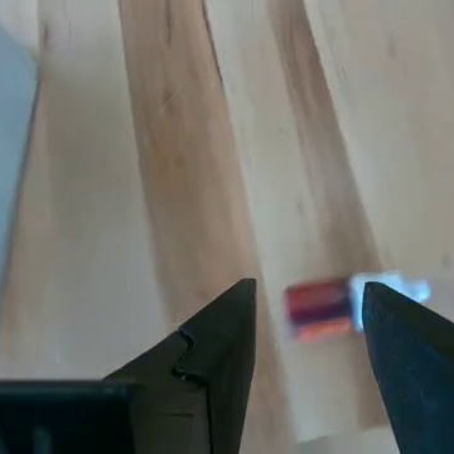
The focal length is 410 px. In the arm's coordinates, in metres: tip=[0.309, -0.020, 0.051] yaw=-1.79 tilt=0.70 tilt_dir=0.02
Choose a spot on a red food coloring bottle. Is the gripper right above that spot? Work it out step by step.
Red food coloring bottle: pixel (318, 307)
Going straight down, the gripper lands at: (331, 320)
Gap right in the picture ≈ -0.004 m
Gap up in the picture ≈ 0.005 m
Picture right, in the arm's axes = (cos(yaw), sin(yaw)) = (cos(-1.79), sin(-1.79)) = (-0.217, -0.976)
Picture up, in the arm's axes = (-sin(yaw), cos(yaw)) = (0.976, -0.217)
Move = gap right × picture right + gap up × picture up = -0.004 × (-0.217, -0.976) + 0.005 × (0.976, -0.217) = (0.006, 0.003) m
Target = tip + move = (0.309, -0.020) + (0.006, 0.003) = (0.315, -0.017) m
Length of the move = √(0.006² + 0.003²) = 0.007 m
Lined up (within 0.02 m)? 0.007 < 0.02, so yes
